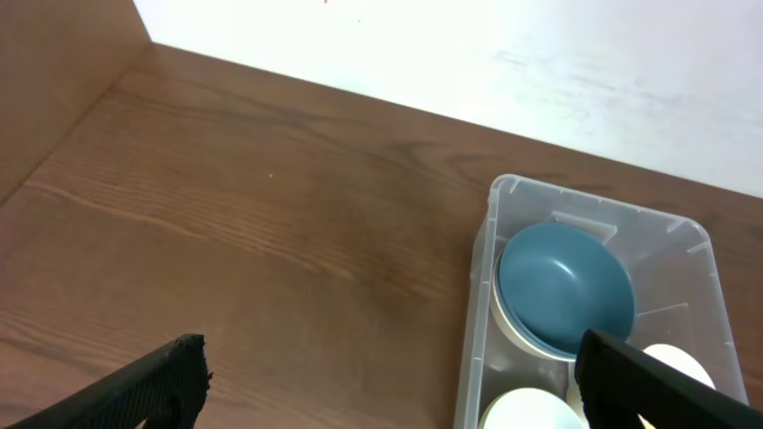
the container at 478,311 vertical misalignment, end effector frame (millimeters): 198 down
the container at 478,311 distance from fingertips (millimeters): 334
